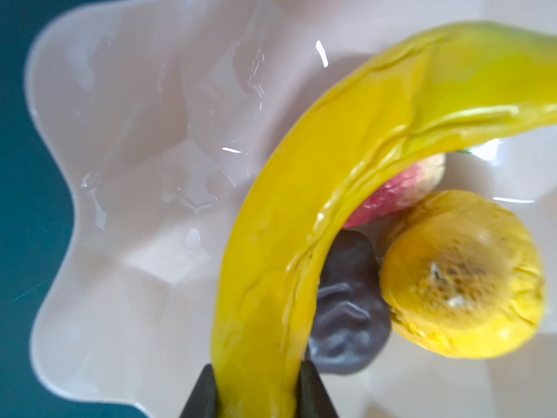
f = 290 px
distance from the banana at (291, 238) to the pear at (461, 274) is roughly 7.2 cm
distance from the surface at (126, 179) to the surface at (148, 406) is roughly 9.2 cm
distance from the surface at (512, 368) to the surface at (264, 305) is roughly 15.1 cm
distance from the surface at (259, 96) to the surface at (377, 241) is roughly 8.1 cm
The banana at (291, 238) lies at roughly 7.2 cm from the camera.
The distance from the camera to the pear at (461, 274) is 10.7 cm.
